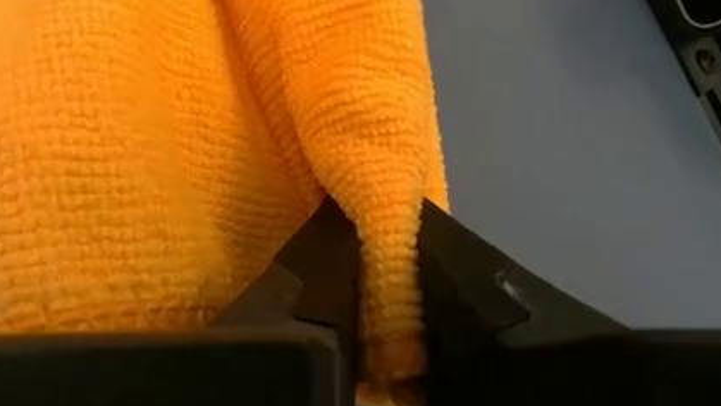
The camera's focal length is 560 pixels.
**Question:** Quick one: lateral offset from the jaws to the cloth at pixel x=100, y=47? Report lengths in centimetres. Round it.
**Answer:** left 5 cm

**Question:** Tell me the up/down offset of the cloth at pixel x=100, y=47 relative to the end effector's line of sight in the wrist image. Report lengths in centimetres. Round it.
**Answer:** up 4 cm

